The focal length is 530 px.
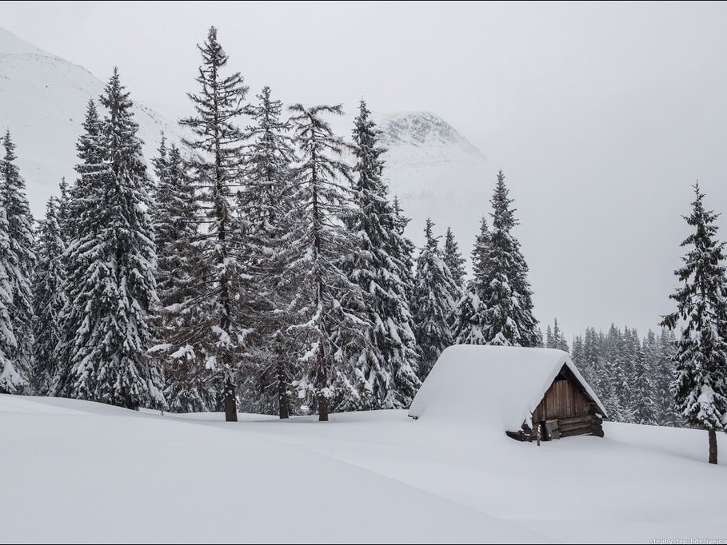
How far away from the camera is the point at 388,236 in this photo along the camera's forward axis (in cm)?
2927

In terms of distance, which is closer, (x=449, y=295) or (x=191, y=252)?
(x=191, y=252)

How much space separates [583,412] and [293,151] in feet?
60.6

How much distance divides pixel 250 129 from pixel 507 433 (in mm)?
18709

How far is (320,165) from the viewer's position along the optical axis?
22630mm

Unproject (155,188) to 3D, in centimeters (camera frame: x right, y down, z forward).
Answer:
(-1220, -490, 3093)

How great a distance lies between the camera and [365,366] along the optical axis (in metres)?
27.4

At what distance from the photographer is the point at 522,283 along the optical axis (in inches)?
1377

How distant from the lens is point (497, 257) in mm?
34089

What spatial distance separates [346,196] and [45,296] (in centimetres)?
2294

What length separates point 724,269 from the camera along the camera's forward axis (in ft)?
79.1

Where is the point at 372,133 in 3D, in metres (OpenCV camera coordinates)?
(0.46, -7.56, 28.91)

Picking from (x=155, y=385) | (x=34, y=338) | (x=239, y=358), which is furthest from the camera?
(x=34, y=338)

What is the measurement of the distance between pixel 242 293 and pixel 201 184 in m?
4.94

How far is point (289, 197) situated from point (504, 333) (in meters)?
17.7

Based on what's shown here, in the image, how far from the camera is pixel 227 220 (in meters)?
22.3

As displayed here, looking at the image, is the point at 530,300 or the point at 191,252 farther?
the point at 530,300

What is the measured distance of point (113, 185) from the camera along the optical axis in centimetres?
2506

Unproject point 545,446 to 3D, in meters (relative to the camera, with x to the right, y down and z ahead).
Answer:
(6.97, 6.69, 20.70)

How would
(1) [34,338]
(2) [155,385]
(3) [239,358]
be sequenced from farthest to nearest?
(1) [34,338] → (2) [155,385] → (3) [239,358]

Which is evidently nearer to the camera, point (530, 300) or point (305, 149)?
point (305, 149)

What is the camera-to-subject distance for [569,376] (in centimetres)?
2385

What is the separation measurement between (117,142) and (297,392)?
14.8m
